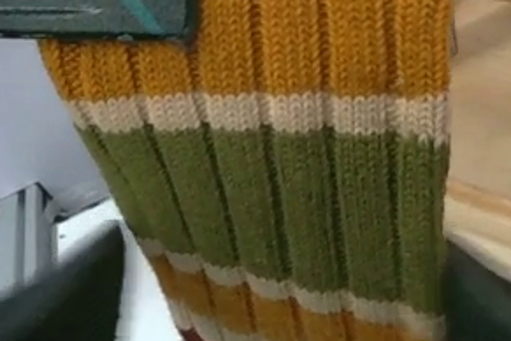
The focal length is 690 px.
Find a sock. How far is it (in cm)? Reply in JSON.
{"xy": [271, 155], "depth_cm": 11.1}
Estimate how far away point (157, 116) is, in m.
0.111
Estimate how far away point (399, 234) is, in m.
0.112
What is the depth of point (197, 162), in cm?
11.5
